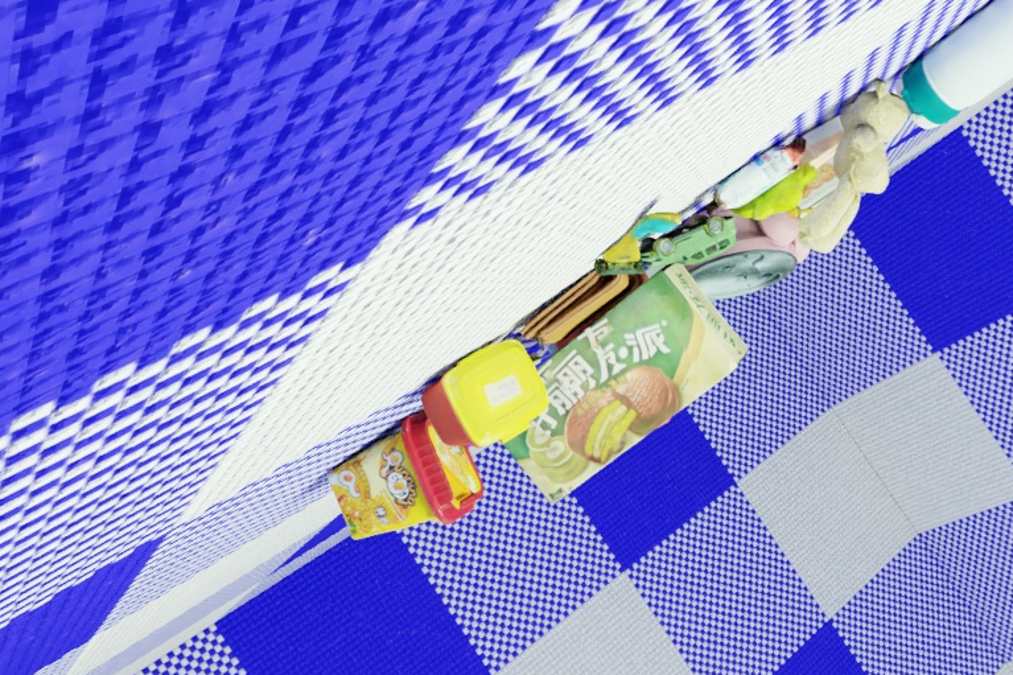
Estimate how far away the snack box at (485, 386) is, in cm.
107.7
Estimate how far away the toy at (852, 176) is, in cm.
106.3
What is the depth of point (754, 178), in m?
1.026
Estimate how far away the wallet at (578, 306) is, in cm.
111.2
